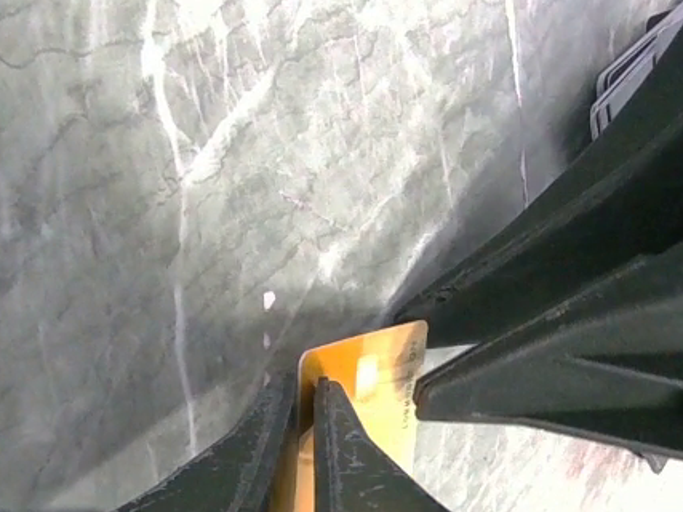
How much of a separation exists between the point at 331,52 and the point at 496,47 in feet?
0.20

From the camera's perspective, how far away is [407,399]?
18.0 centimetres

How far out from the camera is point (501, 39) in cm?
19.6

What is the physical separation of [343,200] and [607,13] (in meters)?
0.12

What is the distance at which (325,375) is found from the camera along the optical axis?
151 mm

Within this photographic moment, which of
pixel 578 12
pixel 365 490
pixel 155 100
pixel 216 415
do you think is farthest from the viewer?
pixel 578 12

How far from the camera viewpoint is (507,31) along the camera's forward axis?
0.647ft

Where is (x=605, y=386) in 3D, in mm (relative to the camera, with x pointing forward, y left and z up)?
(171, -66, -33)

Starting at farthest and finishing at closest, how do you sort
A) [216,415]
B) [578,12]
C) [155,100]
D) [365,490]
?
[578,12] > [216,415] > [155,100] > [365,490]

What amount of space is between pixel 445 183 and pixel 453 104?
0.069ft

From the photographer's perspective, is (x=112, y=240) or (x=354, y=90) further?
(x=354, y=90)

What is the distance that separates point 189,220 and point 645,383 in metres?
0.12

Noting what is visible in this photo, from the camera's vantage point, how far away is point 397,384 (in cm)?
17.6

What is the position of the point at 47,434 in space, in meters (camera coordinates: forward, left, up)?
(0.130, 0.057, -0.034)

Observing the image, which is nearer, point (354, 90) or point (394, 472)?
point (394, 472)

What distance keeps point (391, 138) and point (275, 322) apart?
0.05 m

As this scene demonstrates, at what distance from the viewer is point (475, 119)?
7.75 inches

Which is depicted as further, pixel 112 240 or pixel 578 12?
pixel 578 12

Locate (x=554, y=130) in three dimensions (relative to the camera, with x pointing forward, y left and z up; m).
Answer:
(0.226, -0.068, 0.040)

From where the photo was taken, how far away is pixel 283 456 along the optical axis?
10.5cm

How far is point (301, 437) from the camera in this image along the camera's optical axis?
0.14 meters

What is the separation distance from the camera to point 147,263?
13.7 centimetres

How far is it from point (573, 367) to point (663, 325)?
2.2 centimetres
